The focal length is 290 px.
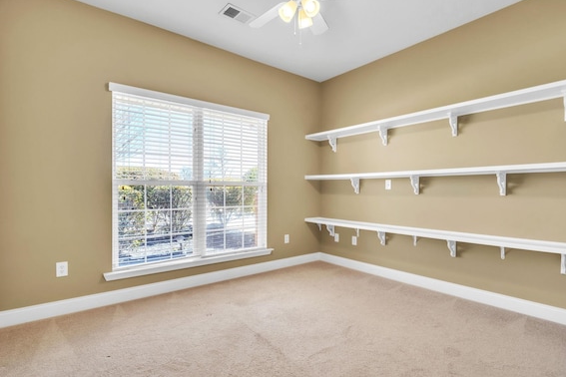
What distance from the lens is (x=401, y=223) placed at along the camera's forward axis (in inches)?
138

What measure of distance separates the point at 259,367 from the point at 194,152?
234 cm

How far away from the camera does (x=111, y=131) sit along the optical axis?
283 centimetres

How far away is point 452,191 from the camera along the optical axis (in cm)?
307

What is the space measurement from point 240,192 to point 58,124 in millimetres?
1948

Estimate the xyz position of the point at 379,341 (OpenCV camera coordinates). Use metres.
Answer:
(0.73, 1.15, 2.14)

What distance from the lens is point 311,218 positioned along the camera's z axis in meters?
4.36

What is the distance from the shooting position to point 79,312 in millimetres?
2628

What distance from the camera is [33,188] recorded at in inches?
98.2

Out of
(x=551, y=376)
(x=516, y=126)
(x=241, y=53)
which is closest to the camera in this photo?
(x=551, y=376)

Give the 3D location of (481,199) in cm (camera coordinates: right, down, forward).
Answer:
(198, 11, 284)

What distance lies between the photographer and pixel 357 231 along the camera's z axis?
4016mm

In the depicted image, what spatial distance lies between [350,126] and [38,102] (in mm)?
3427

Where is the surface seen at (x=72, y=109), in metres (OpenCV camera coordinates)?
(-1.91, -0.72, 2.66)

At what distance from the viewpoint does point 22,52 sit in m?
2.46

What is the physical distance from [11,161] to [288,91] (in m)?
3.20

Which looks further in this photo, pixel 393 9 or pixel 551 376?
pixel 393 9

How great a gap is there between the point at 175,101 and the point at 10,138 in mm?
1418

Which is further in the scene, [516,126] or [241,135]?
[241,135]

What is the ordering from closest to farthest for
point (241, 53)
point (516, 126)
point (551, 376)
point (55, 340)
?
point (551, 376), point (55, 340), point (516, 126), point (241, 53)

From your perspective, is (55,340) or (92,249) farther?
(92,249)

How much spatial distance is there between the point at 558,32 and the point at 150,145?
152 inches

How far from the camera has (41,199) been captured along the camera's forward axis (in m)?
2.53
